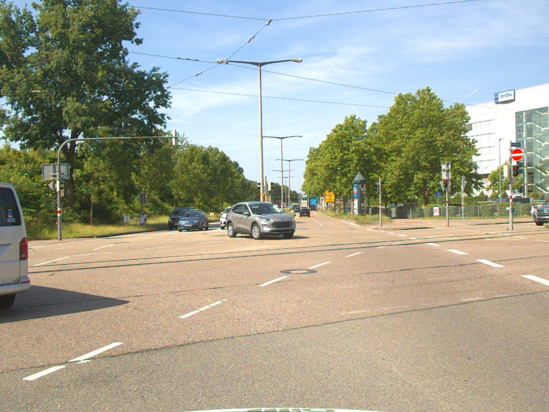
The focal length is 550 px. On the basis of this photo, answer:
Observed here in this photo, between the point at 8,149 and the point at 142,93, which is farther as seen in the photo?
the point at 8,149

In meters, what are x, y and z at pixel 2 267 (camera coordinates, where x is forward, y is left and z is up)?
(7.57, 3.76, -0.81)

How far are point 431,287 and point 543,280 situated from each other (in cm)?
238

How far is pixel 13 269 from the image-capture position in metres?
7.72

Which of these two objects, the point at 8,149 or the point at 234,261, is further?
the point at 8,149

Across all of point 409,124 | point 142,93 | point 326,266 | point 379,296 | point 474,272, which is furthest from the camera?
point 409,124

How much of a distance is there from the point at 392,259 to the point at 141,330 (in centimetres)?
952

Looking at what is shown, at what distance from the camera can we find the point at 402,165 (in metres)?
69.1

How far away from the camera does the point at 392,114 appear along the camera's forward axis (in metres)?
74.2

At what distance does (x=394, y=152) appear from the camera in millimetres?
72477

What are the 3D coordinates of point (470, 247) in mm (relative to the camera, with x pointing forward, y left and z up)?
(18154, -6360, -1269)

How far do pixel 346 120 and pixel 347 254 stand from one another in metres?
59.7

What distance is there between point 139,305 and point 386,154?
226 feet

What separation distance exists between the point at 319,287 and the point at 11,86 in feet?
131

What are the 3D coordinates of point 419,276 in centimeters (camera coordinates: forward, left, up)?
(1179, -306, -141)

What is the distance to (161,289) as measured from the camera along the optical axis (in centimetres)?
1046

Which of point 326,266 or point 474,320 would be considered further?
point 326,266

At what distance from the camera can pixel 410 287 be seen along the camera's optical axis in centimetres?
1022

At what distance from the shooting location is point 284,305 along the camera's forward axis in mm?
8686

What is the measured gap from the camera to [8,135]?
50.1 meters

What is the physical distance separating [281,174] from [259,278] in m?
58.9

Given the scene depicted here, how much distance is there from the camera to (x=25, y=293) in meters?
7.80

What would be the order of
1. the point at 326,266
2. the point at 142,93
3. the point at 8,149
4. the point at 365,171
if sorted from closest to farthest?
the point at 326,266 < the point at 142,93 < the point at 8,149 < the point at 365,171
